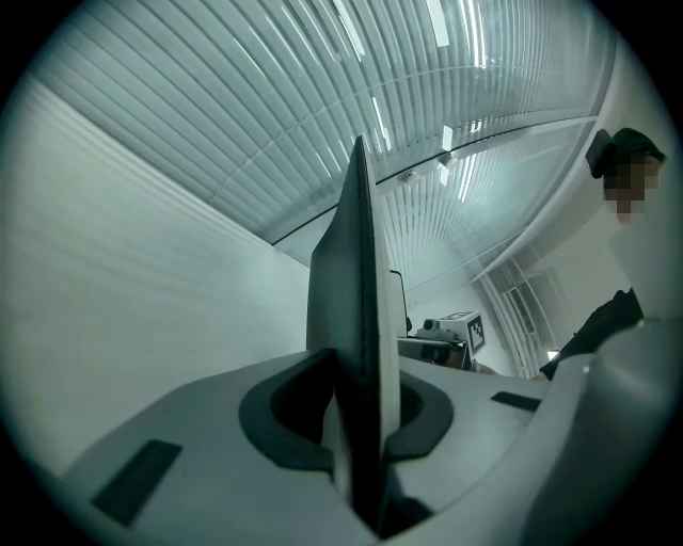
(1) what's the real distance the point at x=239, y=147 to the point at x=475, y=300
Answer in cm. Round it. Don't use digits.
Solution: Four hundred thirty-seven centimetres.
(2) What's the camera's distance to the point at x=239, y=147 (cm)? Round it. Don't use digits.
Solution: Eighteen centimetres.
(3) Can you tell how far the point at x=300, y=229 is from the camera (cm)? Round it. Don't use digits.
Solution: Thirty-eight centimetres.
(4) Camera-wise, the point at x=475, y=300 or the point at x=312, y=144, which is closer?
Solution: The point at x=312, y=144.
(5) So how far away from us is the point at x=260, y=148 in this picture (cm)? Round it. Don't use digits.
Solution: Twenty centimetres.
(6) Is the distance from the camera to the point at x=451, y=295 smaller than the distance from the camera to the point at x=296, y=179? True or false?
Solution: False.
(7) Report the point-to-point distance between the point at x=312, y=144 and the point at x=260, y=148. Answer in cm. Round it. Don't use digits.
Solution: Eight centimetres.
